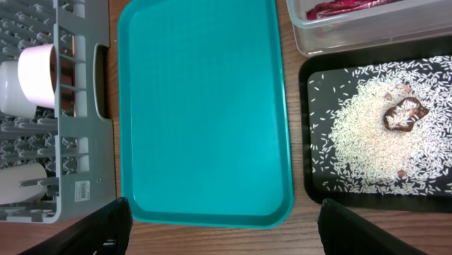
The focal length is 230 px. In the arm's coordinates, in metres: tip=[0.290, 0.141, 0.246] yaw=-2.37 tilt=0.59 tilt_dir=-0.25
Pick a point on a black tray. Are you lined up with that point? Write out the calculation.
Black tray: at (427, 48)
Spot straight below the gripper: (282, 162)
Error right in the image: about 0.173 m
Error up in the image: about 0.141 m
Image right, in the arm's axes = (cos(yaw), sin(yaw)) = (cos(-2.37), sin(-2.37)) = (-0.717, -0.697)
Image up, in the arm's axes = (-sin(yaw), cos(yaw)) = (0.697, -0.717)
Move = error right * image right + error up * image up = 0.173 * (-0.717, -0.697) + 0.141 * (0.697, -0.717) = (-0.026, -0.222) m
Target = tip + move = (0.290, 0.141) + (-0.026, -0.222) = (0.264, -0.081) m
Length of the move = sqrt((-0.026)^2 + (-0.222)^2) = 0.224 m
Lined up (within 0.02 m)? 0.224 >= 0.02, so no
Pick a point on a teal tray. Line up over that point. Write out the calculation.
Teal tray: at (206, 167)
Spot straight below the gripper: (282, 162)
Error right in the image: about -0.123 m
Error up in the image: about -0.013 m
Image right, in the arm's axes = (cos(yaw), sin(yaw)) = (cos(-2.37), sin(-2.37)) = (-0.717, -0.697)
Image up, in the arm's axes = (-sin(yaw), cos(yaw)) = (0.697, -0.717)
Move = error right * image right + error up * image up = -0.123 * (-0.717, -0.697) + (-0.013) * (0.697, -0.717) = (0.079, 0.095) m
Target = tip + move = (0.290, 0.141) + (0.079, 0.095) = (0.369, 0.236) m
Length of the move = sqrt(0.079^2 + 0.095^2) = 0.124 m
Lined up already (within 0.02 m)? 0.124 >= 0.02, so no
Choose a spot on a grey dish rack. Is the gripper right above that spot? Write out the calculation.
Grey dish rack: at (63, 140)
Spot straight below the gripper: (282, 162)
Error right in the image: about -0.334 m
Error up in the image: about 0.029 m
Image right, in the arm's axes = (cos(yaw), sin(yaw)) = (cos(-2.37), sin(-2.37)) = (-0.717, -0.697)
Image up, in the arm's axes = (-sin(yaw), cos(yaw)) = (0.697, -0.717)
Move = error right * image right + error up * image up = -0.334 * (-0.717, -0.697) + 0.029 * (0.697, -0.717) = (0.260, 0.212) m
Target = tip + move = (0.290, 0.141) + (0.260, 0.212) = (0.550, 0.353) m
Length of the move = sqrt(0.260^2 + 0.212^2) = 0.335 m
Lined up (within 0.02 m)? 0.335 >= 0.02, so no
